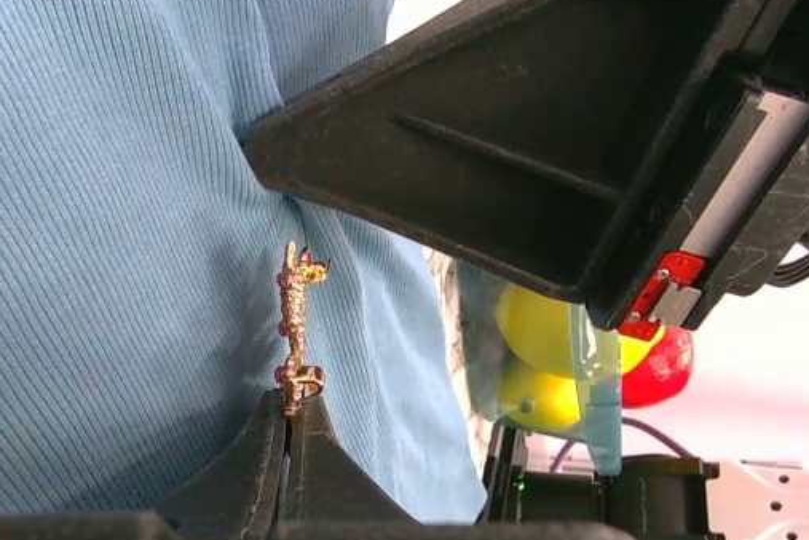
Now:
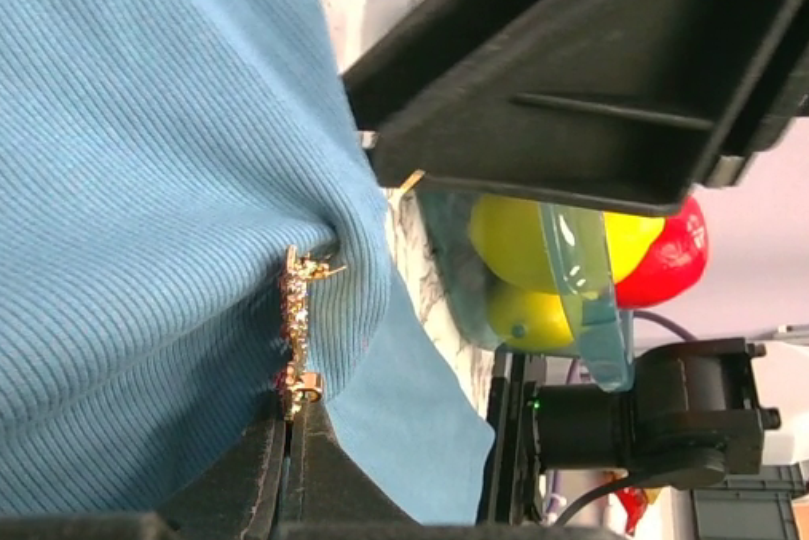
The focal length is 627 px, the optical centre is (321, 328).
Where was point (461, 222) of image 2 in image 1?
[490, 303]
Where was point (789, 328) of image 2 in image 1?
[743, 461]
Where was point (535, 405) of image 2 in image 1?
[520, 486]
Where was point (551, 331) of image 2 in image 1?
[555, 411]
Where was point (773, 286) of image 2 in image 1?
[733, 420]
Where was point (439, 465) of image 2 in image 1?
[447, 513]
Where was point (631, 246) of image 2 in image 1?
[634, 349]
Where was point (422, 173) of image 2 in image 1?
moved
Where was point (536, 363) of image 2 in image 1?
[523, 450]
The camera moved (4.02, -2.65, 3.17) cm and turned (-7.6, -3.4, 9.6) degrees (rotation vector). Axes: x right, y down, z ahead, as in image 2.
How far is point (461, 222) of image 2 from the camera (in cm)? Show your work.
Same point in image 1: (490, 303)
Lens distortion: small
With the camera's turn undone = (490, 303) rotated by (7.6, 3.4, -9.6) degrees = (520, 186)
Shift in x = 520 - 461 = 59 px
Pixels from centre = 520 - 321 = 199 px
Depth = (focal length * move right - pixels from centre * move ahead) / shift = (627 * 4.02 - 199 * 3.17) / 59 = (2520.54 - 630.83) / 59 = 1889.71 / 59 = 32.0 cm
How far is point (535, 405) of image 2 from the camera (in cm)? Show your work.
Same point in image 1: (520, 486)
Lens distortion: small
With the camera's turn undone = (520, 486) rotated by (7.6, 3.4, -9.6) degrees = (574, 365)
Shift in y = 365 - 405 = -40 px
Pixels from centre = 365 - 328 = 37 px
Depth = (focal length * move down - pixels from centre * move ahead) / shift = (627 * (-2.65) - 37 * 3.17) / (-40) = (-1661.55 - 117.29) / (-40) = -1778.84 / (-40) = 44.5 cm
